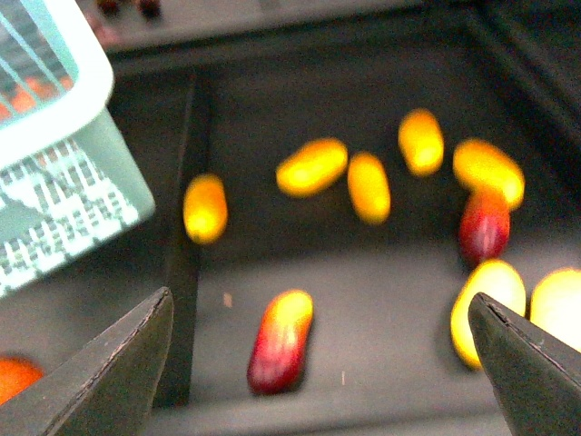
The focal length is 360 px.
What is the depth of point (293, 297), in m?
0.456
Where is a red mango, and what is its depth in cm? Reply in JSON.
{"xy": [277, 359], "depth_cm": 39.7}
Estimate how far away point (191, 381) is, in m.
0.426
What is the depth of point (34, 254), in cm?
33.2
